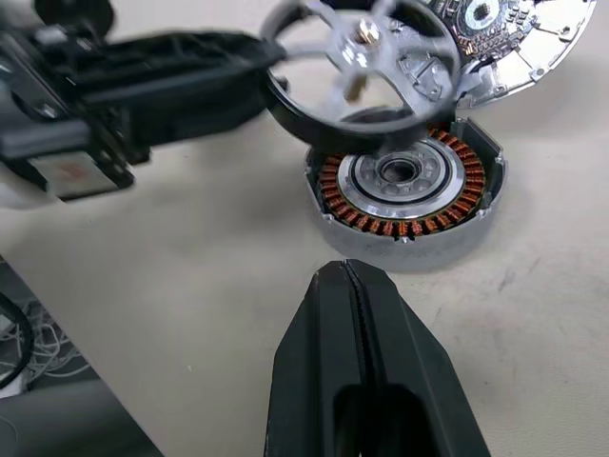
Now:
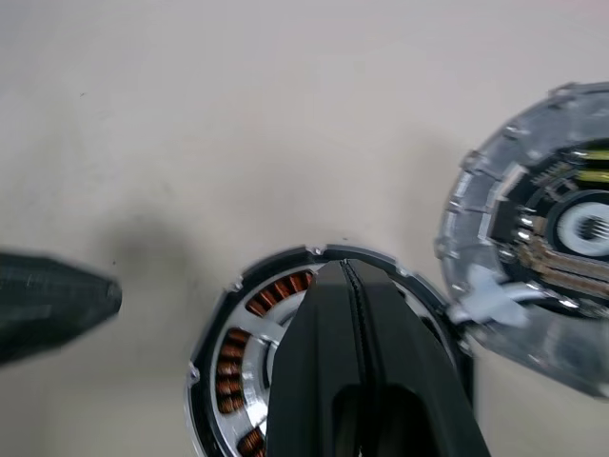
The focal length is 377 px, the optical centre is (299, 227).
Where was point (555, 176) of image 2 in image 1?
[454, 1]
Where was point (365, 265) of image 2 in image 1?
on the gripper
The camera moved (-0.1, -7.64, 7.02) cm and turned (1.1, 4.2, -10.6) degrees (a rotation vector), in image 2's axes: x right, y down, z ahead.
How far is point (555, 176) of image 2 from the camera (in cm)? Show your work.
In image 1: (454, 1)
Lens distortion: small
Corrected for the turn = (454, 1) rotated by (-1.1, -4.2, 10.6) degrees = (458, 46)
Parallax in y = 46 - 176 = -130 px
Pixels from centre = 46 - 227 = -181 px
Depth = (focal length * move down - pixels from centre * move ahead) / parallax = (377 * (-7.64) - (-181) * 7.02) / (-130) = (-2880.28 - (-1270.62)) / (-130) = -1609.66 / (-130) = 12.4 cm
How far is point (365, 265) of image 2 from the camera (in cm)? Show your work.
In image 1: it moves with the camera, so can't triangulate
Depth by eye: about 9.1 cm
